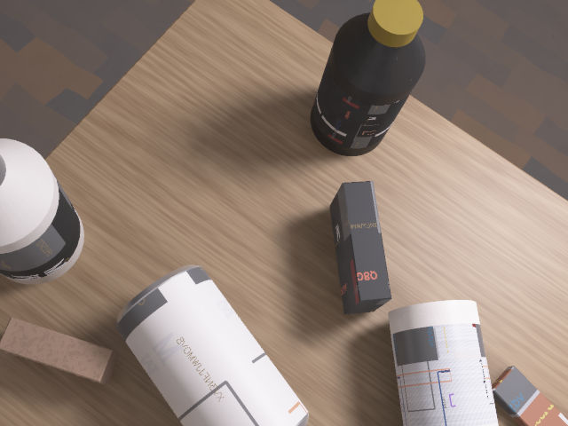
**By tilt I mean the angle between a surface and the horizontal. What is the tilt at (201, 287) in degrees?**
43°

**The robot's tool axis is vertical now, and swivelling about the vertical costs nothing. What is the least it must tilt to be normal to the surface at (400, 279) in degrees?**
0°

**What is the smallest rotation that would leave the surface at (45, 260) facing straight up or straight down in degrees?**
90°

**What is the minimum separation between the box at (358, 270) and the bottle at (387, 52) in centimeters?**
3.9 cm

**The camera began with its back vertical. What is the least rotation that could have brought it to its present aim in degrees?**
71°

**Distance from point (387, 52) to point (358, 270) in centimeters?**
13.7 cm

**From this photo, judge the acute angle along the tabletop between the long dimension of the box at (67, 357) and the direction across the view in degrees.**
17°

